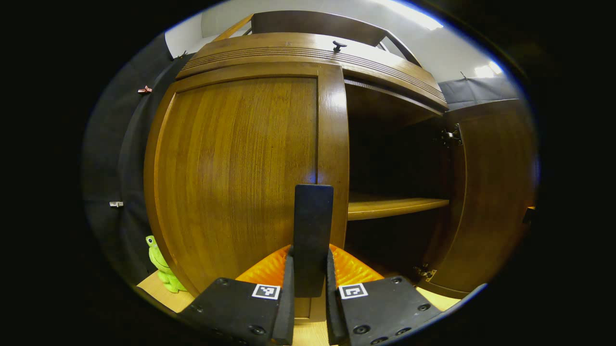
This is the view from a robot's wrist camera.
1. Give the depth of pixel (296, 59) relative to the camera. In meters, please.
0.169 m.
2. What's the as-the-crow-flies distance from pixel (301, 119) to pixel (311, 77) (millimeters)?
73 mm.
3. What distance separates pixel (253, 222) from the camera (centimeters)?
15.2 cm.
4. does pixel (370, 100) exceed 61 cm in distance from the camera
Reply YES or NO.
NO.
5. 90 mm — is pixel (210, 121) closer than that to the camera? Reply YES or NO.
NO.
